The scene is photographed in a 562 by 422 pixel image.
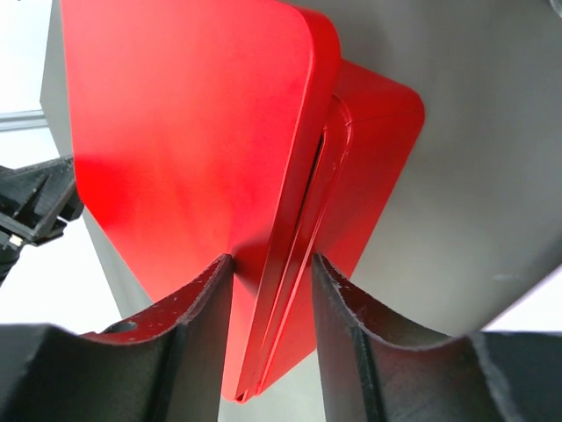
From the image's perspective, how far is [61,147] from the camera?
65.6cm

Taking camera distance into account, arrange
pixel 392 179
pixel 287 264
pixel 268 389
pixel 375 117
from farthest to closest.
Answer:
1. pixel 268 389
2. pixel 392 179
3. pixel 287 264
4. pixel 375 117

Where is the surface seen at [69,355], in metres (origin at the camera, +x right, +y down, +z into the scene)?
(-0.022, 0.015, 0.036)

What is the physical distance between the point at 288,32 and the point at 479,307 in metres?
0.14

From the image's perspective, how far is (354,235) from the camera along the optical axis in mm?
165

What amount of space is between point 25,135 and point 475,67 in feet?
2.78

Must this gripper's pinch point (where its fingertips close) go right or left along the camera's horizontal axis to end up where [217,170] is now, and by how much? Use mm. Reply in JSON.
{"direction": "left", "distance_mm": 23}

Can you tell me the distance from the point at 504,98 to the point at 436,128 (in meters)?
0.03

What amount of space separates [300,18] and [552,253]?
0.400 ft

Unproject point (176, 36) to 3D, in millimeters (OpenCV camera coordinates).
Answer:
(-44, -75, 144)

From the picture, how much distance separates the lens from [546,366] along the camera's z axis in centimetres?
3.2

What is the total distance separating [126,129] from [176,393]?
18.3cm

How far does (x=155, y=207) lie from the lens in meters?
0.20

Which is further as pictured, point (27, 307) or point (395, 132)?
point (27, 307)

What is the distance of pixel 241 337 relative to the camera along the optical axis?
156 mm

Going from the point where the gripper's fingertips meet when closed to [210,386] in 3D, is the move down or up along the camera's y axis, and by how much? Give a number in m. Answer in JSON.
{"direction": "down", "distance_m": 0.026}

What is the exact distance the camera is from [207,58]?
0.13 m

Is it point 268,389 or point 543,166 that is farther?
point 268,389

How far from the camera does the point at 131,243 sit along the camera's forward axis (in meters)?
0.25

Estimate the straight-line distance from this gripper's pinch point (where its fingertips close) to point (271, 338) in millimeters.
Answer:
43

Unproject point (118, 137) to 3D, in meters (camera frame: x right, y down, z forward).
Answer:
(-0.104, -0.049, 0.220)

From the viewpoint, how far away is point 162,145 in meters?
0.18

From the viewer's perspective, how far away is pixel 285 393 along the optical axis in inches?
11.77

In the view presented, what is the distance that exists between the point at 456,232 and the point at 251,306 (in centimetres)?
9.5

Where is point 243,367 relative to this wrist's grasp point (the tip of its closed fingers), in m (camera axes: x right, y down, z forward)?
(-0.014, 0.055, 0.018)

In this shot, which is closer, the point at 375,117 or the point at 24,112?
the point at 375,117

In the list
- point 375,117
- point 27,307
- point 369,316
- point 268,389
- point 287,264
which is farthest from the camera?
point 27,307
